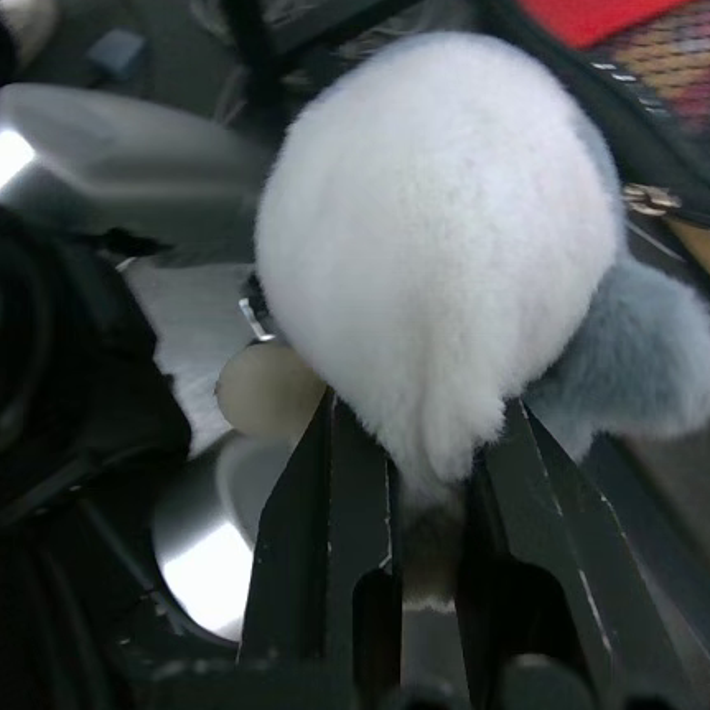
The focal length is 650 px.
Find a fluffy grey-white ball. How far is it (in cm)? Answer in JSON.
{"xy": [432, 233], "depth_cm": 6.5}
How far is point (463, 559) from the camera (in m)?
0.07
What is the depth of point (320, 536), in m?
0.06
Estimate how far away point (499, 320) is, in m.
0.07
